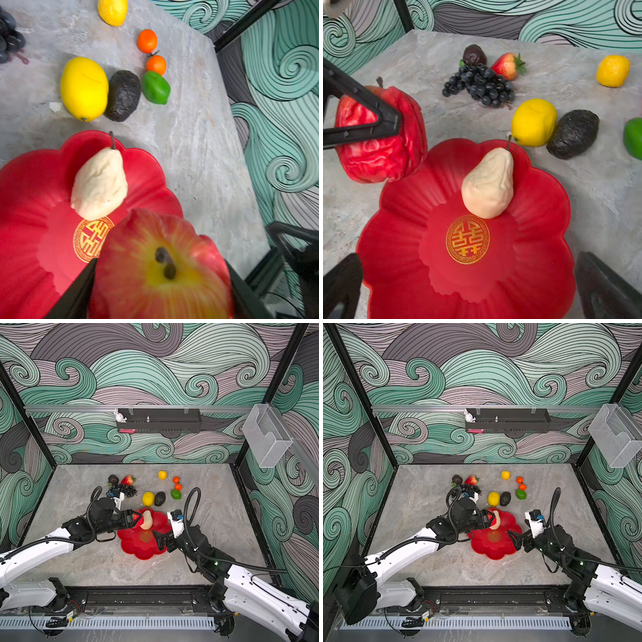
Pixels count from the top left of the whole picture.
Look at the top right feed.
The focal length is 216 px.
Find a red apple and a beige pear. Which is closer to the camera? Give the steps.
Red apple: pixel (381, 142), depth ≈ 14.5 cm
Beige pear: pixel (488, 184), depth ≈ 26.2 cm
Comparison: 14.5 < 26.2
Closer: red apple
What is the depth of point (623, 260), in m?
0.243
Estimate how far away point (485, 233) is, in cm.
28.9
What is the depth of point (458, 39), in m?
0.680
